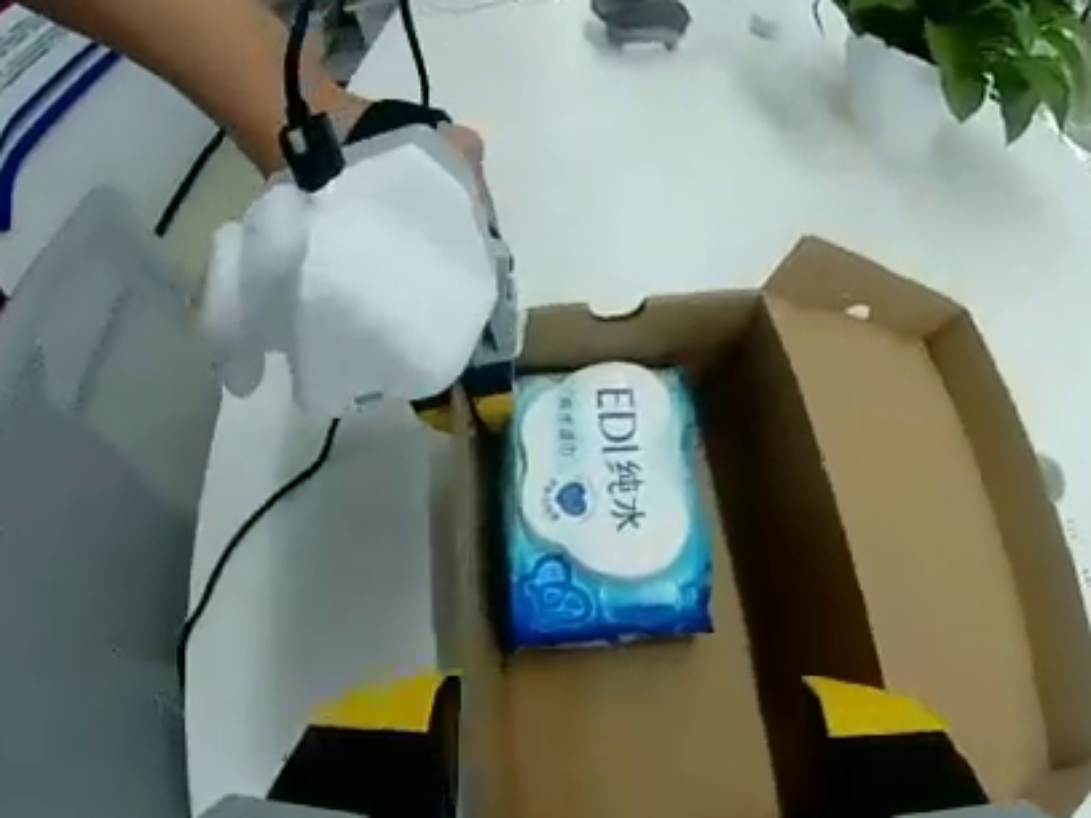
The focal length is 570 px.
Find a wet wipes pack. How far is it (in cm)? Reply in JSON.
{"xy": [607, 510], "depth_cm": 24.3}
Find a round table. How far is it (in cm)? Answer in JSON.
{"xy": [671, 178], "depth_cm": 46.6}
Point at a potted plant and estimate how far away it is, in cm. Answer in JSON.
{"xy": [947, 6], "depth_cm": 35.7}
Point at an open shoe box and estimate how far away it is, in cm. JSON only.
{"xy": [888, 553], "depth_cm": 21.9}
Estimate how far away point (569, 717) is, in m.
0.250
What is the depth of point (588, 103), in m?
0.531
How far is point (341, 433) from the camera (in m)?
0.322
